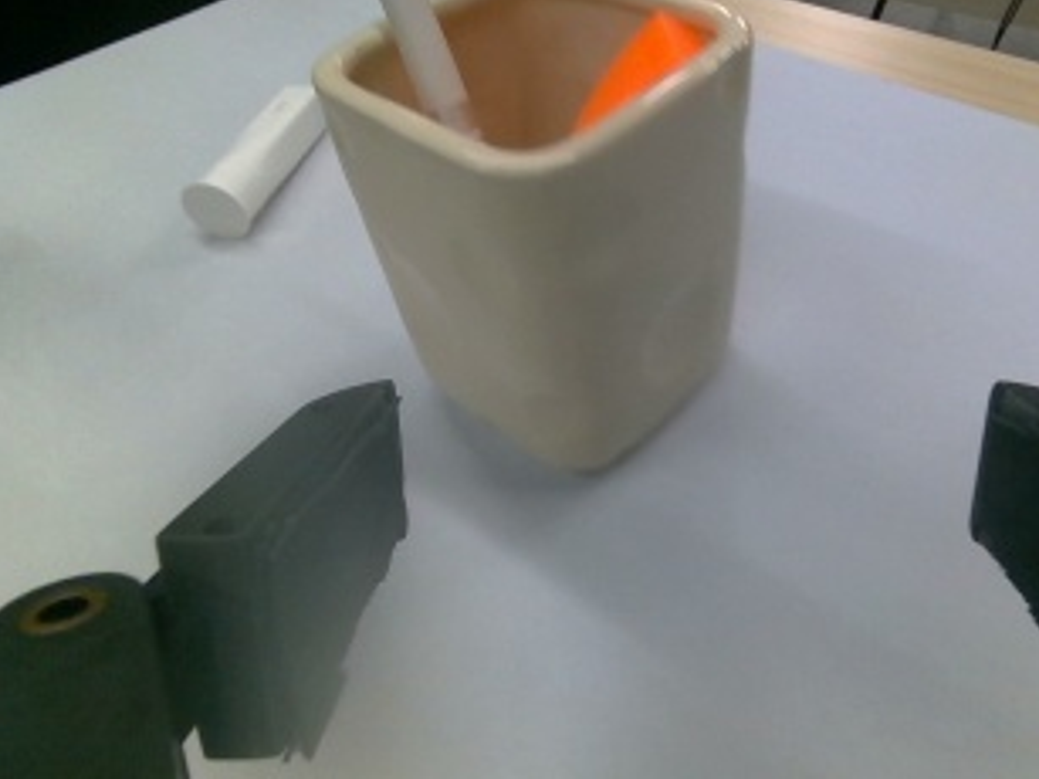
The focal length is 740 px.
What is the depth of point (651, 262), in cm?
16.6
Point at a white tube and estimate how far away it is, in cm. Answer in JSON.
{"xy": [225, 198], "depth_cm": 28.3}
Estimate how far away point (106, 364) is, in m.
0.255
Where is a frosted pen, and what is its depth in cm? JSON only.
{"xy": [434, 59], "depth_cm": 17.3}
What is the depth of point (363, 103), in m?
0.151
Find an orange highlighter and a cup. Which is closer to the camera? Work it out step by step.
Orange highlighter: at (668, 42), depth: about 16.2 cm
Cup: at (556, 232), depth: about 14.1 cm
Depths: 14.1 < 16.2
Answer: cup
